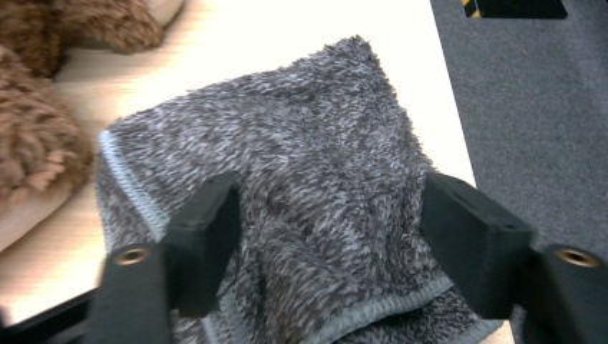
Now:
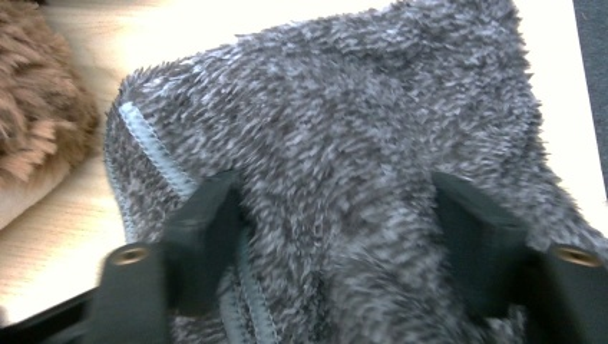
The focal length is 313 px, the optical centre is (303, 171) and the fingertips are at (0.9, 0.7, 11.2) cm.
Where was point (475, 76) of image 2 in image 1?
[359, 98]
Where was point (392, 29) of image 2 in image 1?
[293, 74]
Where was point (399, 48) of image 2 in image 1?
[300, 85]
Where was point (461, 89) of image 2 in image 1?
[353, 108]
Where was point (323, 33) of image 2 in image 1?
[246, 82]
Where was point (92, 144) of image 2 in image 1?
[88, 173]
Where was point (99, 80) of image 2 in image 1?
[94, 129]
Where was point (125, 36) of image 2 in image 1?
[112, 97]
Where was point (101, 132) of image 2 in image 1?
[94, 165]
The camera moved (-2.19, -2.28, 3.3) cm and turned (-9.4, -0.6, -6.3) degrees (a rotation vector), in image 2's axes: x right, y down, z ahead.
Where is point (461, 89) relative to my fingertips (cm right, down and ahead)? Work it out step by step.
In image 1: (353, 108)
Lens distortion: small
Corrected for the turn = (353, 108) rotated by (9.4, 0.6, 6.3) degrees = (369, 59)
Parallax in x = 369 - 461 = -92 px
Pixels from centre = 369 - 303 = 66 px
Depth = (focal length * move right - pixels from centre * move ahead) / parallax = (313 * (-2.19) - 66 * 3.3) / (-92) = (-685.47 - 217.8) / (-92) = -903.27 / (-92) = 9.8 cm
Right of the camera = (x - centre x) * depth / focal length = (461 - 303) * 9.8 / 313 = 4.9 cm
Down from the camera = (y - centre y) * depth / focal length = (89 - 171) * 9.8 / 313 = -2.6 cm
From the fingertips = (right, down, depth) - fingertips = (4.9, -2.6, 9.8) - (0.9, 0.7, 11.2) = (4.0, -3.3, -1.4) cm
Between the fingers? no
